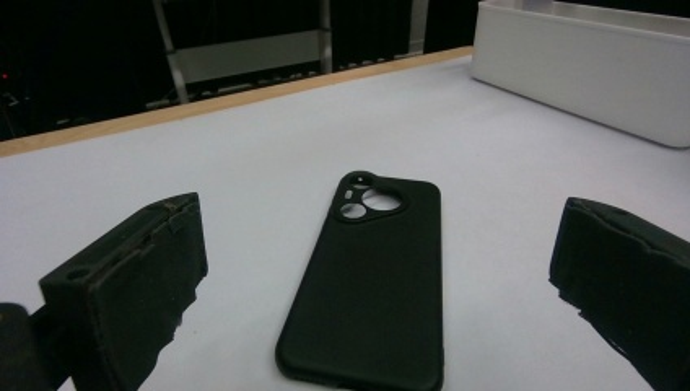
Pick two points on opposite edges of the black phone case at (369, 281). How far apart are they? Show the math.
Physical size ≈ 7.8 cm
Endpoints: (301, 281), (441, 281)
Size in pixels = 441 - 301 = 140 px
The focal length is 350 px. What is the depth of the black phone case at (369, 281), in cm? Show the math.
Distance = focal length × physical size / size in pixels = 350 × 7.8 / 140 = 19.5 cm
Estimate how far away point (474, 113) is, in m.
0.41
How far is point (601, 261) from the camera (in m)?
0.07
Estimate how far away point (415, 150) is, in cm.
33.5
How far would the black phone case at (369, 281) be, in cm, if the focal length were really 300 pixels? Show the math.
Distance = focal length × physical size / size in pixels = 300 × 7.8 / 140 = 16.7 cm
